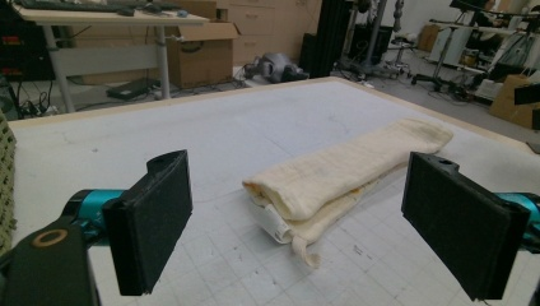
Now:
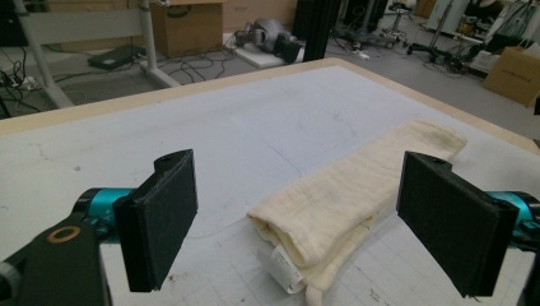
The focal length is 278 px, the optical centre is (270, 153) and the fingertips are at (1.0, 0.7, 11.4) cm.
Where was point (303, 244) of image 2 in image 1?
[291, 201]
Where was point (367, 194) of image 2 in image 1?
[353, 170]
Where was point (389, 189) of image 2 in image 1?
[374, 166]
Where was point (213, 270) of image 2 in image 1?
[209, 226]
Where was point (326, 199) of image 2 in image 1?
[316, 174]
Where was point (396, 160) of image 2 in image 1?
[384, 146]
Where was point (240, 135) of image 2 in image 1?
[240, 130]
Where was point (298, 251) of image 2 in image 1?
[286, 206]
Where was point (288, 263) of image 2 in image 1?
[277, 217]
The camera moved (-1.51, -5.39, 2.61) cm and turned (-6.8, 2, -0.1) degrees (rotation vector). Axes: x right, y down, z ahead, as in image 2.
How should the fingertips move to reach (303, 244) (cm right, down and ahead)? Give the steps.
Match in image 1: (291, 201)
Lens distortion: small
Without the rotation = (291, 201) rotated by (6.8, -2, 0.1) degrees = (281, 168)
Parallax in y = 168 - 244 = -76 px
Pixels from centre = 168 - 153 = 15 px
Depth = (focal length * move down - pixels from centre * move ahead) / parallax = (278 * (-5.39) - 15 * 2.61) / (-76) = (-1498.42 - 39.15) / (-76) = -1537.57 / (-76) = 20.2 cm
Right of the camera = (x - centre x) * depth / focal length = (303 - 270) * 20.2 / 278 = 2.4 cm
Down from the camera = (y - centre y) * depth / focal length = (244 - 153) * 20.2 / 278 = 6.6 cm
Offset = (right, down, depth) - fingertips = (2.4, 6.6, 20.2) - (1.0, 0.7, 11.4) = (1.4, 5.9, 8.8) cm
Between the fingers? no
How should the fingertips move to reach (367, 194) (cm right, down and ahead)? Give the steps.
Match in image 1: (353, 170)
Lens distortion: small
Without the rotation = (353, 170) rotated by (6.8, -2, 0.1) degrees = (343, 137)
Parallax in y = 137 - 194 = -57 px
Pixels from centre = 137 - 153 = -16 px
Depth = (focal length * move down - pixels from centre * move ahead) / parallax = (278 * (-5.39) - (-16) * 2.61) / (-57) = (-1498.42 - (-41.76)) / (-57) = -1456.66 / (-57) = 25.6 cm
Right of the camera = (x - centre x) * depth / focal length = (367 - 270) * 25.6 / 278 = 8.9 cm
Down from the camera = (y - centre y) * depth / focal length = (194 - 153) * 25.6 / 278 = 3.8 cm
Offset = (right, down, depth) - fingertips = (8.9, 3.8, 25.6) - (1.0, 0.7, 11.4) = (7.9, 3.1, 14.2) cm
Between the fingers? no
